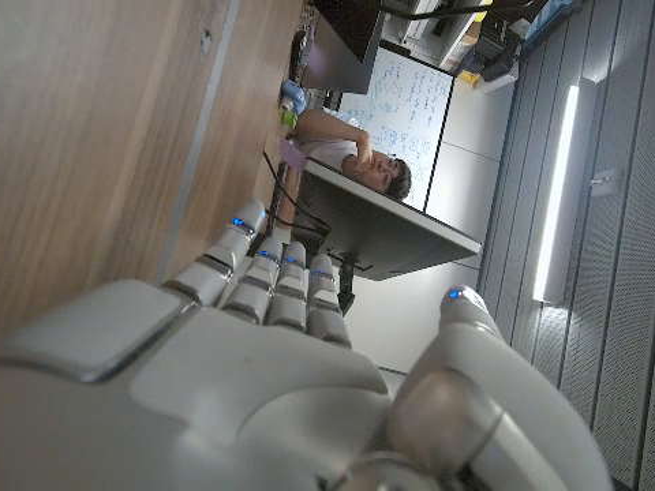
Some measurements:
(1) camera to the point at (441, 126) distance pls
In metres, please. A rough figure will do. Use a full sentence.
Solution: Looking through the camera, the point at (441, 126) is about 2.06 m away.
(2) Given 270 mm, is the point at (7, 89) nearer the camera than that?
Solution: yep
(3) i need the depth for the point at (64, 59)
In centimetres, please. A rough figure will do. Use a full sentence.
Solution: The z-distance from the camera to the point at (64, 59) is 13 cm.
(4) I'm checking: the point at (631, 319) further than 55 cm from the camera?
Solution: yep
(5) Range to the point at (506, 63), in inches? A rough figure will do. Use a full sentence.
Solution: The point at (506, 63) sits 80 in from the camera.
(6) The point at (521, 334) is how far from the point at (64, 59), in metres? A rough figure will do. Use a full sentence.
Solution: Measured in 3D, the distance from the point at (64, 59) to the point at (521, 334) is 2.22 m.
